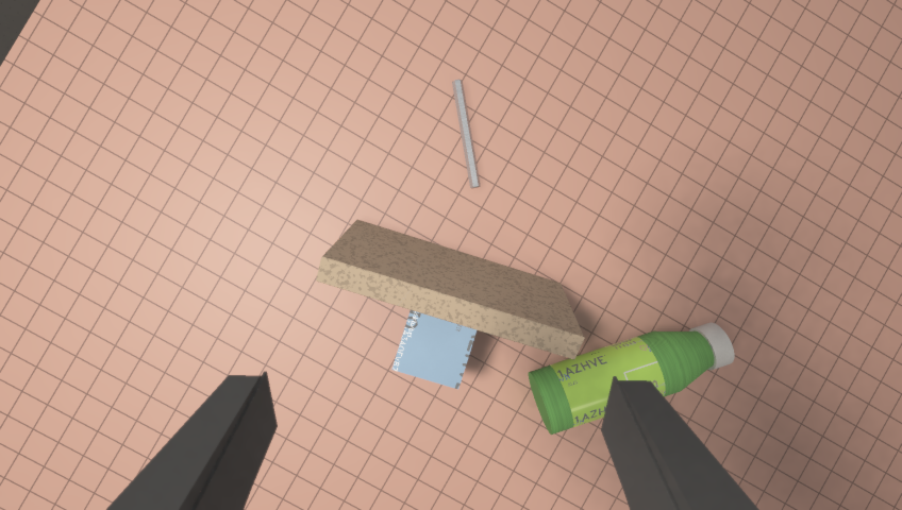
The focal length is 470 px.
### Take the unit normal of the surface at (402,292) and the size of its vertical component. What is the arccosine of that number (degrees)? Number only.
20

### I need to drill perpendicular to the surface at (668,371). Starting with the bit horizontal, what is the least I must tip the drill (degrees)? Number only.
87

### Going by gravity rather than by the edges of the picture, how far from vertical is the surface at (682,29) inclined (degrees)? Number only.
90

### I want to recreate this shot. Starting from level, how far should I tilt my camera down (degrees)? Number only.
87

